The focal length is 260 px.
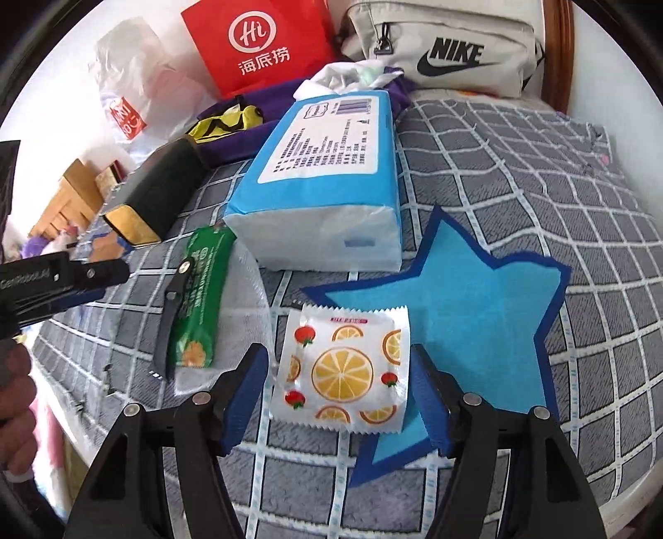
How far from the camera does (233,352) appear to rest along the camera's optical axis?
0.137 m

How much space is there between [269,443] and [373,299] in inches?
3.74

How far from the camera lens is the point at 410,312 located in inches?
5.05

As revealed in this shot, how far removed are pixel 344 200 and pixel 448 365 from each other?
9.0cm

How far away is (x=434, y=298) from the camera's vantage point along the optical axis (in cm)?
12.9

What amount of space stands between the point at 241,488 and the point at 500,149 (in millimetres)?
330

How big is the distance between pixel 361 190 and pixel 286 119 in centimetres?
11.8

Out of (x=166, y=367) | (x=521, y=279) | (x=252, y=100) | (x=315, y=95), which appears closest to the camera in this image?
(x=521, y=279)

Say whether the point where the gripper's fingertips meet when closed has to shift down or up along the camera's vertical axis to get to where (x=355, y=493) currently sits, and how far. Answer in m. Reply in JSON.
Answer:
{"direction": "down", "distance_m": 0.059}

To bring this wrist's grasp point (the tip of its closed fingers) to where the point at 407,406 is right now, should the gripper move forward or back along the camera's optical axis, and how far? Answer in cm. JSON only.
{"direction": "back", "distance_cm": 2.5}

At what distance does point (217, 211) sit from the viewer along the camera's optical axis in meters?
0.214

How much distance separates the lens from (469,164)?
18.1 cm

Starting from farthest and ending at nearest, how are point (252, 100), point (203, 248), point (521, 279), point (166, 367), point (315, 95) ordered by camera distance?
point (252, 100)
point (315, 95)
point (203, 248)
point (166, 367)
point (521, 279)

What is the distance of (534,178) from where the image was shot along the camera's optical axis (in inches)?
6.16

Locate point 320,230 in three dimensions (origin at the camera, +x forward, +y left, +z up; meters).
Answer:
(0.122, 0.008, 0.025)

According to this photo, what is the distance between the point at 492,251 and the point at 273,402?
15.2 centimetres

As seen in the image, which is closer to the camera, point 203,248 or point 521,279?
point 521,279

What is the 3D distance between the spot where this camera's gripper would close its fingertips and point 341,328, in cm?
1.3

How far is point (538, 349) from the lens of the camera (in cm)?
9.8

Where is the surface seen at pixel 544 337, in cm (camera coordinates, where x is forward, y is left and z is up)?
(10.0, -11.0, -2.9)

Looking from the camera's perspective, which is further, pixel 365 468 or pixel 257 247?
pixel 257 247

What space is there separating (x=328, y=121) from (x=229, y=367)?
0.169m

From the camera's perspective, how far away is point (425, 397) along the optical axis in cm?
8.5

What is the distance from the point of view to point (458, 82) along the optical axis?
28.1 centimetres

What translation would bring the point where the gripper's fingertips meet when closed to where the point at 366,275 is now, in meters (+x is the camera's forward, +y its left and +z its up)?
(0.019, -0.016, 0.040)

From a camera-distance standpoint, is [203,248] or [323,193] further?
[203,248]

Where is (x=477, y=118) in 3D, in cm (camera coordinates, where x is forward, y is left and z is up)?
(23.2, -17.4, 20.2)
